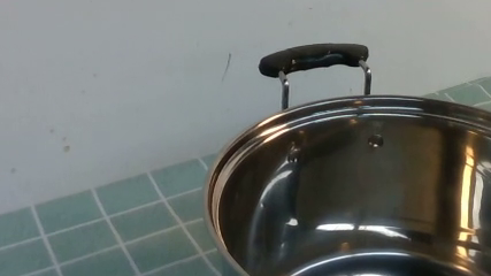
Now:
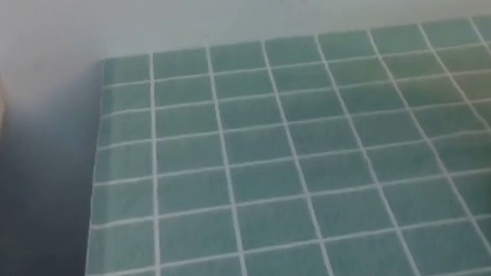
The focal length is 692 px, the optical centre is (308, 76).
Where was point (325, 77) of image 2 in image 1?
[45, 255]
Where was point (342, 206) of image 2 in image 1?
out of view
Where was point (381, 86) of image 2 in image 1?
[109, 254]
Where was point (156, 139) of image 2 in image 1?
out of view
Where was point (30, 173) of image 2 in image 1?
out of view
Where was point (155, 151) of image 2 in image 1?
out of view
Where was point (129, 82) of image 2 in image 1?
out of view
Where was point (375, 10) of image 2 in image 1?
[98, 167]
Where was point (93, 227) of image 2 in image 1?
out of view
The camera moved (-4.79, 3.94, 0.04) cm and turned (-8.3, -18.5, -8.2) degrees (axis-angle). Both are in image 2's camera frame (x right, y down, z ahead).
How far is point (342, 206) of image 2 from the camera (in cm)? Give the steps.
In image 1: out of view, so can't triangulate
Depth by eye: about 47.2 cm
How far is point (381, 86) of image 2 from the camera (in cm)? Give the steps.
In image 1: (109, 254)
Lens distortion: small
With the camera's turn undone = (109, 254) rotated by (8.3, 18.5, 8.2) degrees = (325, 132)
Disparity in x = 325 - 381 = -56 px
Pixels from centre = 325 - 308 = 17 px
Depth = (focal length * move right - pixels from centre * move ahead) / disparity = (692 * (-4.79) - 17 * 0.04) / (-56) = (-3314.68 - 0.68) / (-56) = -3315.36 / (-56) = 59.2 cm
